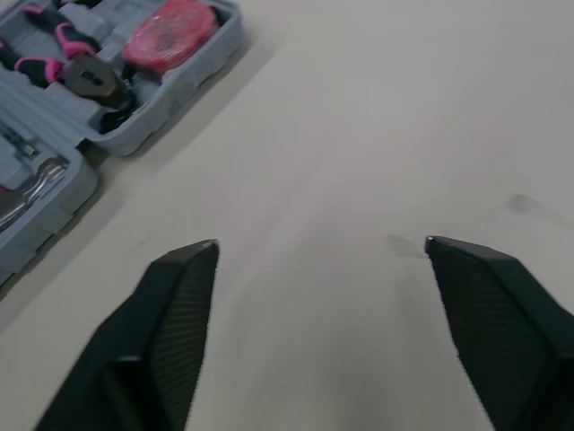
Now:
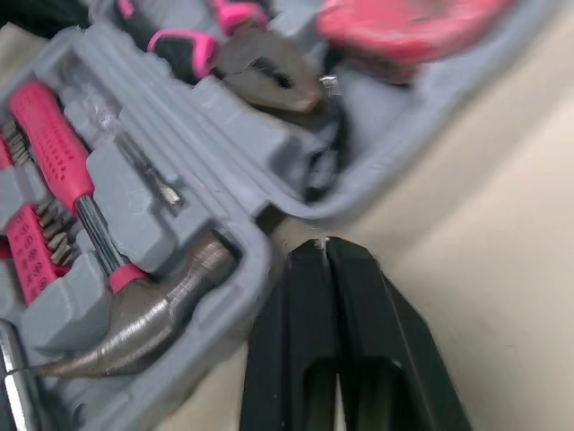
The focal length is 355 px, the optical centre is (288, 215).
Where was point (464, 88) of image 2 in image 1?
[181, 79]
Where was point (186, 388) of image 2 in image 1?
[35, 242]
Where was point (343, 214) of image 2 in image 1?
[123, 139]
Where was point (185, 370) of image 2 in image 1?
[31, 222]
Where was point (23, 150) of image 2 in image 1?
out of view
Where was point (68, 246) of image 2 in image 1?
out of view
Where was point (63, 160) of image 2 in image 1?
out of view
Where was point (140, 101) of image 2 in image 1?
[7, 98]
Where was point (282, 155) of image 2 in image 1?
[95, 118]
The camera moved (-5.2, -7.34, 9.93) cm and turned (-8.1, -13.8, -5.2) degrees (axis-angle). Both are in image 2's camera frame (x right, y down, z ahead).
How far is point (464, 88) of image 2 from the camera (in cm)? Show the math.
Match in image 1: (181, 79)
Lens distortion: small
Without the rotation = (181, 79) rotated by (8.1, 13.8, 5.2) degrees = (281, 19)
Parallax in x = 281 − 464 = -183 px
Pixels from centre = 281 − 288 = -7 px
Depth = (focal length × move right − pixels from centre × move ahead) / parallax = (355 × (-5.2) − (-7) × 9.93) / (-183) = (-1846 − (-69.51)) / (-183) = -1776.49 / (-183) = 9.7 cm
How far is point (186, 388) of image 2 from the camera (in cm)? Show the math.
Match in image 1: (35, 242)
Lens distortion: small
Without the rotation = (35, 242) rotated by (8.1, 13.8, 5.2) degrees = (147, 175)
Parallax in y = 175 − 388 = -213 px
Pixels from centre = 175 − 215 = -40 px
Depth = (focal length × move down − pixels from centre × move ahead) / parallax = (355 × (-7.34) − (-40) × 9.93) / (-213) = (-2605.7 − (-397.2)) / (-213) = -2208.5 / (-213) = 10.4 cm
